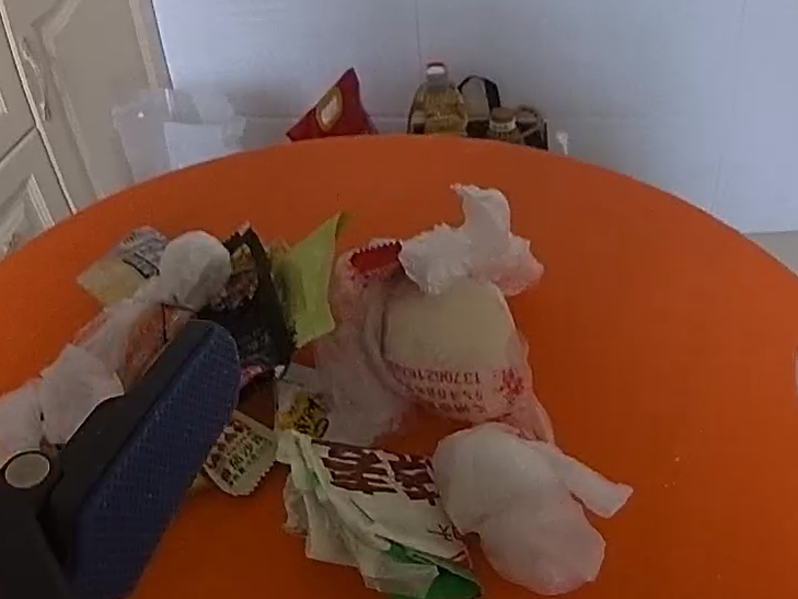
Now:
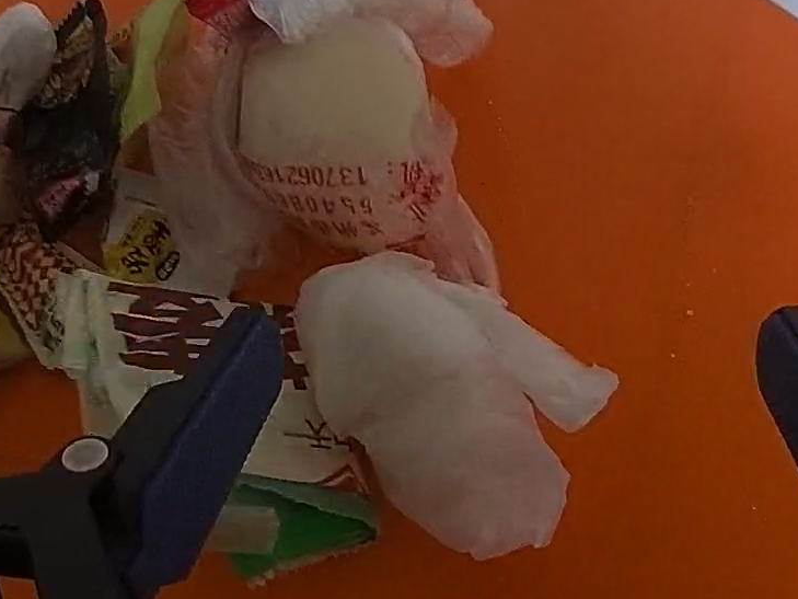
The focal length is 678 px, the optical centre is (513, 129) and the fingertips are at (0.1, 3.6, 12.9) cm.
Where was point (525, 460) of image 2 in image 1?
[579, 535]
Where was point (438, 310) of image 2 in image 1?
[524, 454]
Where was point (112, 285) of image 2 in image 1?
[312, 440]
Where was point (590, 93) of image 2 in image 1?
[612, 313]
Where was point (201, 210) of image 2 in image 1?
[359, 394]
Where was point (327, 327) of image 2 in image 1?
[456, 469]
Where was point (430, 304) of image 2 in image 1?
[519, 451]
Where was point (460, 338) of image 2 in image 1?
[538, 469]
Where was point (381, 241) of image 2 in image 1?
[484, 416]
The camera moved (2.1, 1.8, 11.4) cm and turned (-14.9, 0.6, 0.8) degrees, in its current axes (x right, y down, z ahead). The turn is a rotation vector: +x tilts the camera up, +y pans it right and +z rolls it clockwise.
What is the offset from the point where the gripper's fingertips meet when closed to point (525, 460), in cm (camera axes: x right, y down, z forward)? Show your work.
Match in image 1: (579, 535)
Lens distortion: too large to triangulate
Depth by eye: about 12.7 cm
Right of the camera: about 0.3 cm
Down from the camera: about 6.8 cm
From the fingertips = (right, down, depth) - fingertips = (0.3, 6.8, 12.7) - (0.1, 3.6, 12.9) = (0.2, 3.2, -0.2) cm
Between the fingers? no
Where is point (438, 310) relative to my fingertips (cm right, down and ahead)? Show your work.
Match in image 1: (524, 454)
Lens distortion: too large to triangulate
Depth by eye: about 14.5 cm
Right of the camera: about -1.7 cm
Down from the camera: about 4.0 cm
From the fingertips = (right, down, depth) - fingertips = (-1.7, 4.0, 14.5) - (0.1, 3.6, 12.9) = (-1.8, 0.4, 1.6) cm
Between the fingers? maybe
